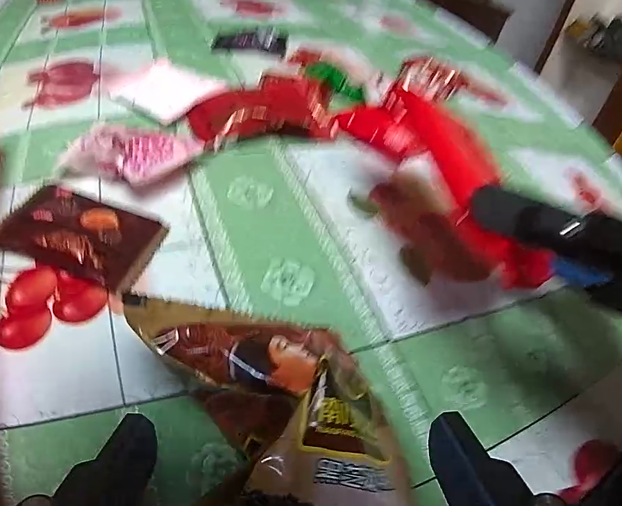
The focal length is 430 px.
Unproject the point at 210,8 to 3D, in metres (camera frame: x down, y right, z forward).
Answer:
(-0.293, -0.113, 0.438)

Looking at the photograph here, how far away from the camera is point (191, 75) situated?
0.869 feet

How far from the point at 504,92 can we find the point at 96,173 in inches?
17.77

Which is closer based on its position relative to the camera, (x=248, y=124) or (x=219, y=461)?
(x=219, y=461)

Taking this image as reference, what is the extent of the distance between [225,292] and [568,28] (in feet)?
4.958

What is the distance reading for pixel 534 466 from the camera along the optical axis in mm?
143

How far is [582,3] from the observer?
1.035m

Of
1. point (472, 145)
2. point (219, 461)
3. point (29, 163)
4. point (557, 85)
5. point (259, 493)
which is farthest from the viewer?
point (557, 85)

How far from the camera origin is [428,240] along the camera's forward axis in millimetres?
223

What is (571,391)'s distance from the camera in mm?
176

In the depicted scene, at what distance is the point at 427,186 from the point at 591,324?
5.24 inches

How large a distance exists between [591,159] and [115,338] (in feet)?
1.599

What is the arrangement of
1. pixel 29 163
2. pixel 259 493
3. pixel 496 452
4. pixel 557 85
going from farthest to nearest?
pixel 557 85 → pixel 29 163 → pixel 496 452 → pixel 259 493

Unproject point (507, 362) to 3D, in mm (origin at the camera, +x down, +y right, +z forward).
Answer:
(48, 92, 179)

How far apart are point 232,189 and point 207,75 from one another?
141 mm

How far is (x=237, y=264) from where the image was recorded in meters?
0.182

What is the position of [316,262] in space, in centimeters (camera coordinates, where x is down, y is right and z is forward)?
(0.4, 0.2, 19.3)

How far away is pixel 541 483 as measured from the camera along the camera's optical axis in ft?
0.452

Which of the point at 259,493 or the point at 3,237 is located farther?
the point at 3,237

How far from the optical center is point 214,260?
180mm

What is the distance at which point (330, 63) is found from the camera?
1.040ft

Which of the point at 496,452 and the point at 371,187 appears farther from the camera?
the point at 371,187

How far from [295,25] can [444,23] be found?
1.086 ft
